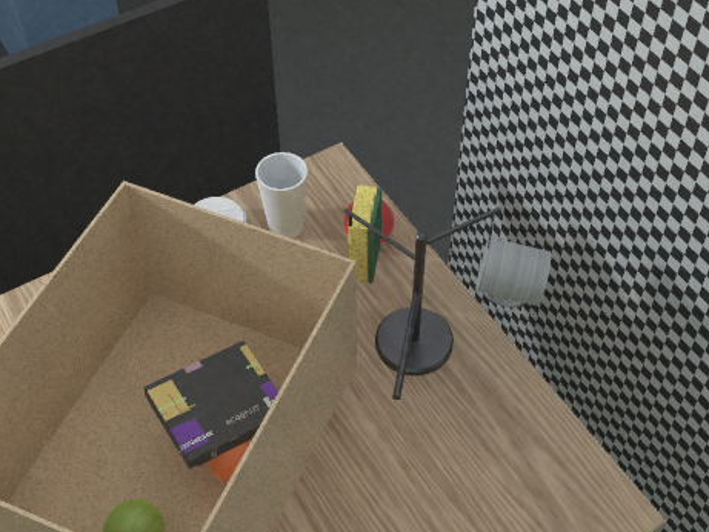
How far back from the lens is the mug located at [512, 272]?
around 1.29 m
How far is the sponge located at [365, 236] from where the picture was taken?
around 1.34 m
In terms of depth, which comes first from the camera: the cup located at [283, 202] or the box located at [213, 403]?
the box
Which one's further back, pixel [169, 74] or pixel [76, 319]?
pixel [169, 74]
What's the depth to pixel [48, 66]?
around 1.54 m
Judge whether pixel [691, 251] lies more than 0.8 m away from the camera. Write 1 for yes and 0 for no.
1
Estimate depth: pixel [185, 289].
around 1.42 m
Estimate depth: pixel [211, 386].
around 1.27 m
